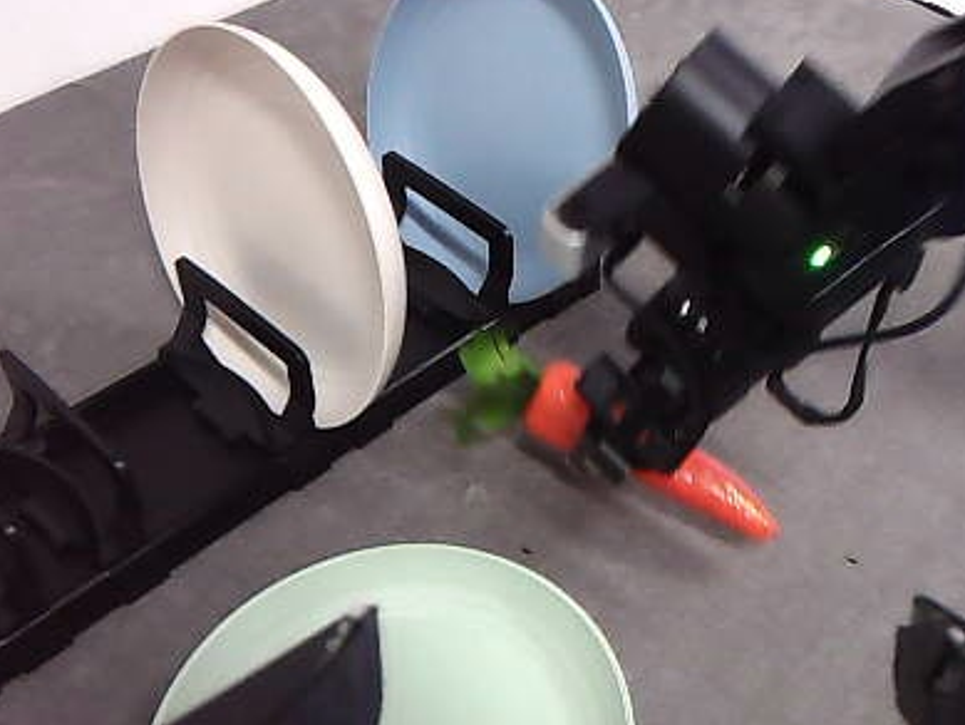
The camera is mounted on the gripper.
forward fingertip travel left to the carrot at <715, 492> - 40 centimetres
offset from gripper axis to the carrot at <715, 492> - 4 centimetres right and 16 centimetres down
